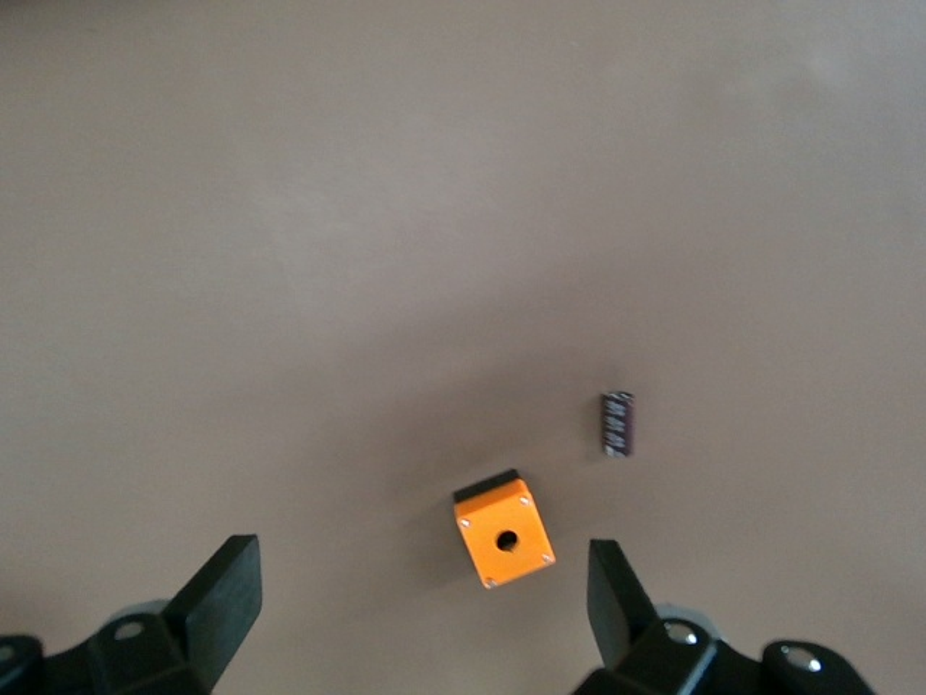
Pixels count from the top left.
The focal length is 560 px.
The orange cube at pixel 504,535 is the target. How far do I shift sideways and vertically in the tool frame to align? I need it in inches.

Right 2.0 inches; down 6.4 inches.

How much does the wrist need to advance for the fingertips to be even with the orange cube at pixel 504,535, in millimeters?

359 millimeters.

